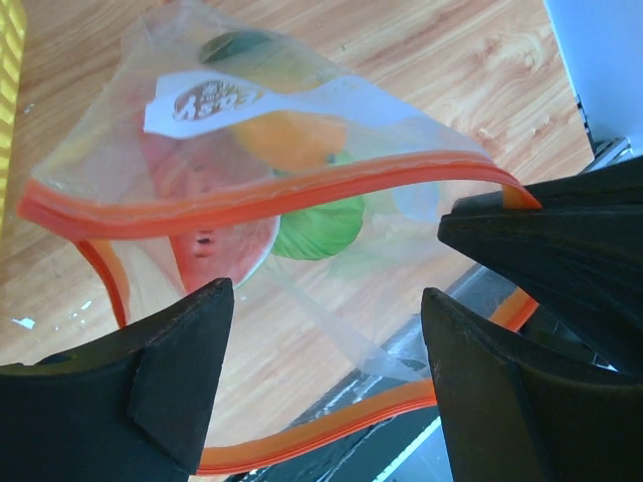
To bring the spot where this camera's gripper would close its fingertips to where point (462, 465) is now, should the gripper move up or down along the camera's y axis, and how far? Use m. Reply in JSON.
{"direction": "down", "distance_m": 0.039}

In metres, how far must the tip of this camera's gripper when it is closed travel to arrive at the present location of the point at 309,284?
0.236

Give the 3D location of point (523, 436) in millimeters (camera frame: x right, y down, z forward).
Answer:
(36, 35, 71)

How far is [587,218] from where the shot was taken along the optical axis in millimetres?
85

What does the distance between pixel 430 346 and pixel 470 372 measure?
0.121 ft

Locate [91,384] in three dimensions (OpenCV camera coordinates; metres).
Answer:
(-0.038, 0.022, 0.062)

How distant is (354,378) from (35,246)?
0.311 metres

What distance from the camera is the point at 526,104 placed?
1.527ft

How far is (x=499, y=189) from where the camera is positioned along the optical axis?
0.111 m

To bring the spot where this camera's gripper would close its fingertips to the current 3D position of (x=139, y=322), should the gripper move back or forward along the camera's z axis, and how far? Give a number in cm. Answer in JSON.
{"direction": "back", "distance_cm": 4.9}

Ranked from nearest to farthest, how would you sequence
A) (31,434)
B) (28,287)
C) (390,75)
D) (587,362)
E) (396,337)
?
(31,434)
(28,287)
(587,362)
(390,75)
(396,337)

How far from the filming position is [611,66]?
0.490 m

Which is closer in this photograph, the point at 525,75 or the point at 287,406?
the point at 287,406

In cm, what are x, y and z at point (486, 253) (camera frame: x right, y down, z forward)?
(4.7, 0.3, 11.5)

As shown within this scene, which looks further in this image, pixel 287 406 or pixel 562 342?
pixel 287 406

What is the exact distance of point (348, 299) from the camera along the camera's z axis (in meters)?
0.402

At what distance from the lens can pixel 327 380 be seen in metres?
0.404

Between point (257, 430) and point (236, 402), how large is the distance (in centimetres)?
3.9

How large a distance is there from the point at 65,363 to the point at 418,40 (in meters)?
0.423

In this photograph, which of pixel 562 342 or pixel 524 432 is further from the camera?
pixel 562 342

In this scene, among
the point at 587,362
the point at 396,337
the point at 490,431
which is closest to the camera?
the point at 490,431

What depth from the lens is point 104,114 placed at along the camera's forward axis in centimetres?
28.1

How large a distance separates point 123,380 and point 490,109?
47.0 centimetres

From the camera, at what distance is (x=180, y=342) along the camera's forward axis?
0.098 metres

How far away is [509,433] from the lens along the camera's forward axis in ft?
0.250

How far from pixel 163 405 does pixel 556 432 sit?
0.259 feet

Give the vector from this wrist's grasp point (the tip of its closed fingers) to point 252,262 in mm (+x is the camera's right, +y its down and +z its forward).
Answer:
(-44, -8, 88)
